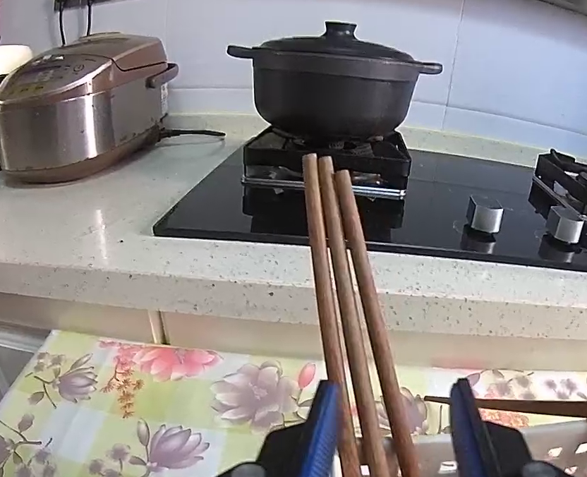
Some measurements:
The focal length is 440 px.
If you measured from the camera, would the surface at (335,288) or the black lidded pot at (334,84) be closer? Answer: The surface at (335,288)
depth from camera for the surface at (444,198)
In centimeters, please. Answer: 55.2 centimeters
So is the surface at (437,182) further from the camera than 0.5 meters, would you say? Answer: Yes
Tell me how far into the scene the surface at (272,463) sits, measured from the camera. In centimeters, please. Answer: 8.8 centimeters
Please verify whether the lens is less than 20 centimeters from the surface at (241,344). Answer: No
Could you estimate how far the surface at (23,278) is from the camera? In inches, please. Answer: 15.5 inches
